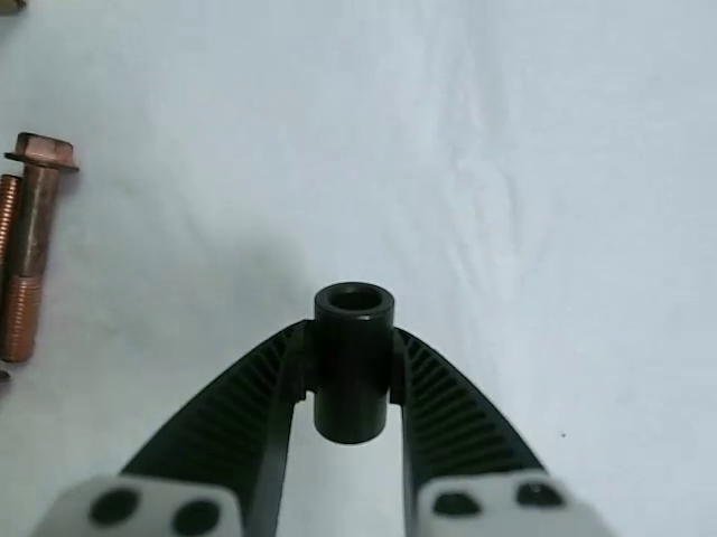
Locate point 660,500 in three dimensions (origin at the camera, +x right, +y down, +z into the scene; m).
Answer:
(0.098, 0.077, 0.169)

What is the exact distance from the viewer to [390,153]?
0.168 metres

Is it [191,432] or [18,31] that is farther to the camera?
[18,31]

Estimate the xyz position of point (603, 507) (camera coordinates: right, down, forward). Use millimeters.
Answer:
(79, 80, 169)

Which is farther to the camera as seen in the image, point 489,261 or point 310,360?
point 489,261

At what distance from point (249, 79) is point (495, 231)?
96mm

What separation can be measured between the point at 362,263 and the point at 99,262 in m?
0.089

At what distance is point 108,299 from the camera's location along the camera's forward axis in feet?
0.562

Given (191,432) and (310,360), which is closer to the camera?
(191,432)

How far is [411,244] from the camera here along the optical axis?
0.168 metres

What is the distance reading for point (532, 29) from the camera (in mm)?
165

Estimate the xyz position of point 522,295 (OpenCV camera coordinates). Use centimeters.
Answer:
(5.2, 0.9, 16.8)

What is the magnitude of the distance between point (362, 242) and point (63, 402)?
0.379ft

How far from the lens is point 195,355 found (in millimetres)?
171

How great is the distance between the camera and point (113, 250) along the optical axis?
0.560 feet

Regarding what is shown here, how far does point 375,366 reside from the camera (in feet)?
0.419

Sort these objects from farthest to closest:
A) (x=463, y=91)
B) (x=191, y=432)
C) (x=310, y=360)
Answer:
1. (x=463, y=91)
2. (x=310, y=360)
3. (x=191, y=432)

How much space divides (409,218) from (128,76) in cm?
10.5

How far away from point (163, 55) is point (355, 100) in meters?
0.066

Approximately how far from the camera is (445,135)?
16.7 cm

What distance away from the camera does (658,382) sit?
168mm

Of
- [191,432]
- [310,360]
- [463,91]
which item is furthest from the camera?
[463,91]

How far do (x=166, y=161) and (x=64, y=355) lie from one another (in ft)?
0.244
